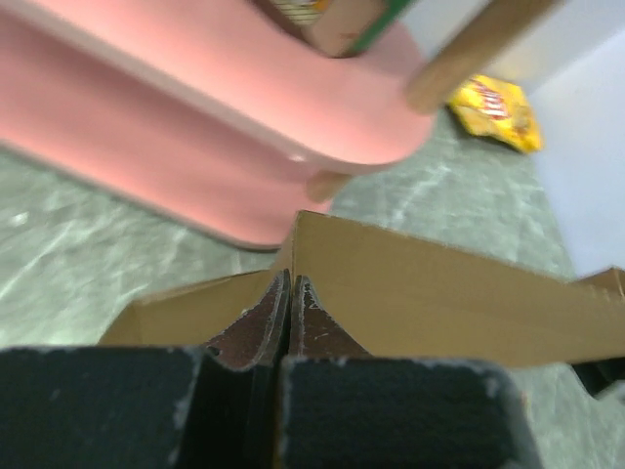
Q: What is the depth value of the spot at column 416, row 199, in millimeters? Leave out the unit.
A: 535
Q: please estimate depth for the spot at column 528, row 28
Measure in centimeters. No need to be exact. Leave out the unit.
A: 22
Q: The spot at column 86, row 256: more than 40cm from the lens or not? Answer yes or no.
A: No.
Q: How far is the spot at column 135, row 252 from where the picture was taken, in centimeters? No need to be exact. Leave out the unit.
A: 34
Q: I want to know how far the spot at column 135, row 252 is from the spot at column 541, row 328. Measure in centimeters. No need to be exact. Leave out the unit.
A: 34
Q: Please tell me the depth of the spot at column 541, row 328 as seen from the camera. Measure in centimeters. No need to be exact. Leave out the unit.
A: 28
